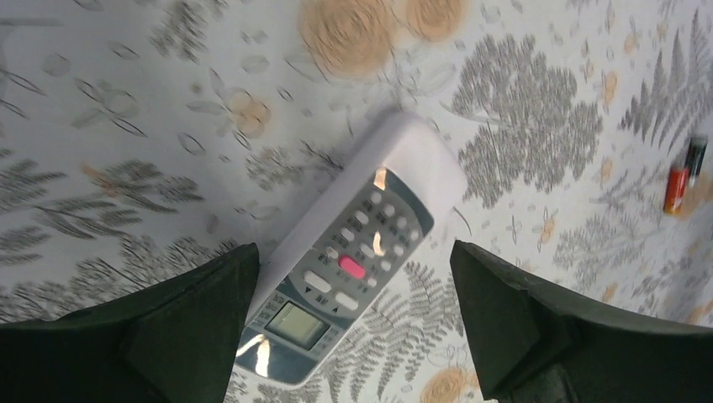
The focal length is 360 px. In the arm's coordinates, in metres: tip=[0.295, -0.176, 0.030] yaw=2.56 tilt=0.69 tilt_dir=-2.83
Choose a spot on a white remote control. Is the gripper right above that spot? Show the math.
White remote control: pixel (392, 196)
Where the gripper would land: (349, 247)
Gap right in the image ≈ 0.020 m
Gap up in the image ≈ 0.019 m
Image right, in the arm's axes = (cos(yaw), sin(yaw)) = (cos(2.56), sin(2.56)) = (-0.836, 0.549)
Image up, in the arm's axes = (-sin(yaw), cos(yaw)) = (-0.549, -0.836)
Move = gap right · image right + gap up · image up = 0.020 · (-0.836, 0.549) + 0.019 · (-0.549, -0.836) = (-0.027, -0.005) m
Goal = tip + move = (0.295, -0.176) + (-0.027, -0.005) = (0.268, -0.181) m
Distance to move = √((-0.027)² + (-0.005)²) = 0.027 m
Lined up (within 0.02 m)? 0.027 ≥ 0.02, so no
